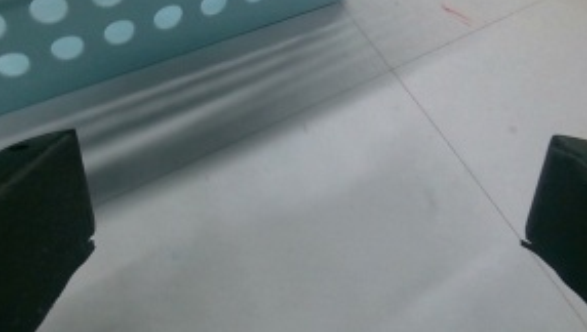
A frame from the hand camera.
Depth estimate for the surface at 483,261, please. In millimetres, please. 139 mm
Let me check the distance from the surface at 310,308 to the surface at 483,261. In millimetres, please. 57 mm
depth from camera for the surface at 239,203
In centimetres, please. 13.5 cm
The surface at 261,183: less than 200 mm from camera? yes
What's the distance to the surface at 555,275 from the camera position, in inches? 5.5 in
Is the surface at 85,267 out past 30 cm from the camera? no
